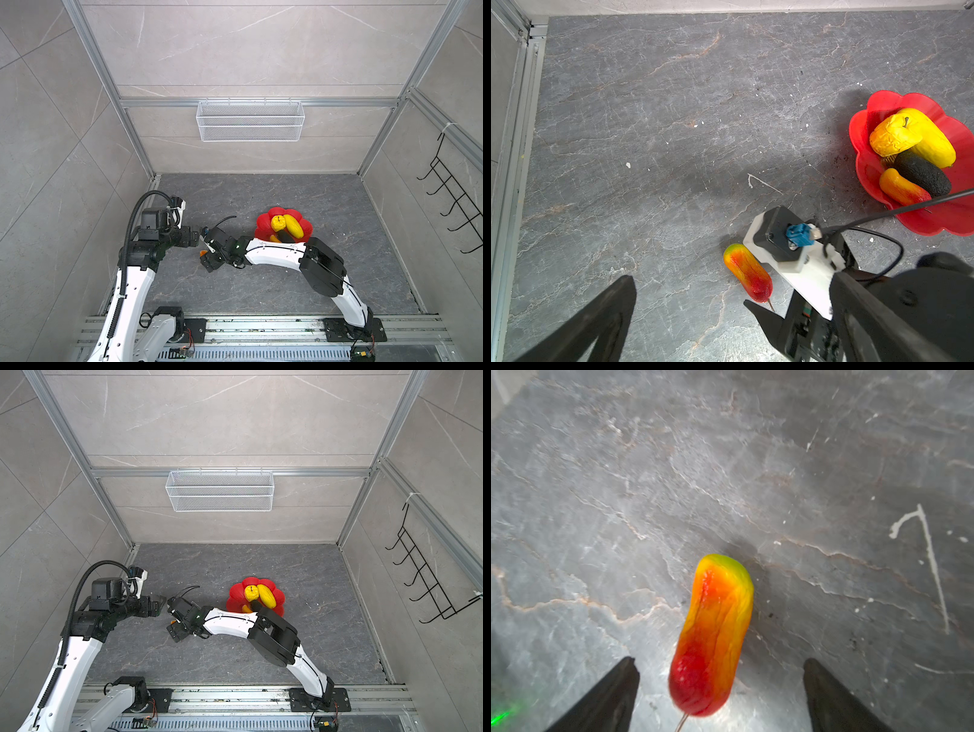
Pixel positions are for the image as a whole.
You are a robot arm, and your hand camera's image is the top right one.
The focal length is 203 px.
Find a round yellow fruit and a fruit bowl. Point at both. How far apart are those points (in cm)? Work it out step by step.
Round yellow fruit: at (892, 138), depth ~ 35.0 cm
Fruit bowl: at (958, 220), depth ~ 32.4 cm
Difference across the image ~ 15.2 cm
Depth difference = 35.0 - 32.4 = 2.6 cm
Distance = sqrt(difference across the image**2 + depth difference**2) = sqrt(15.2**2 + 2.6**2) = 15.4 cm
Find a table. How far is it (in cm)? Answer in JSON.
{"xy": [663, 125], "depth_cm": 36.9}
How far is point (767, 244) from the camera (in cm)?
18.0
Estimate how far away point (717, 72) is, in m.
0.418
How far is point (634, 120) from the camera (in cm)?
36.6
